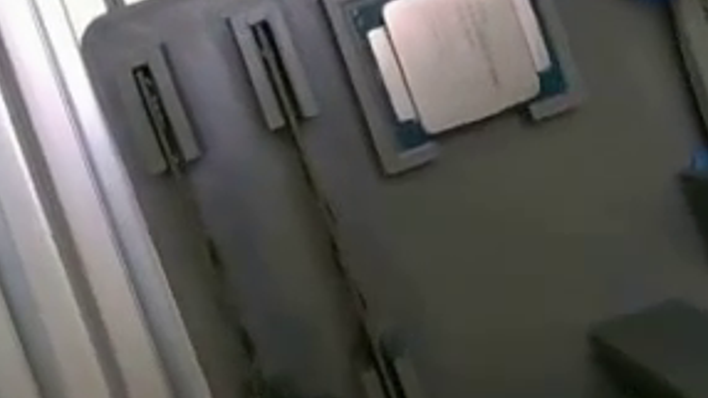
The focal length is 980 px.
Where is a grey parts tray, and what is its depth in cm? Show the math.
Location: (488, 241)
Opposite edges: (189, 318), (702, 138)
Span in the image = √((702 − 189)² + (318 − 138)²) = 544 px
Real span ≈ 17.0 cm
Depth = focal length × real span / span in the image = 980 × 17.0 / 544 = 30.6 cm
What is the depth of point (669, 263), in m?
0.30
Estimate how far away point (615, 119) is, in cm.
30.2
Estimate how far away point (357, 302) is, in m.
0.30
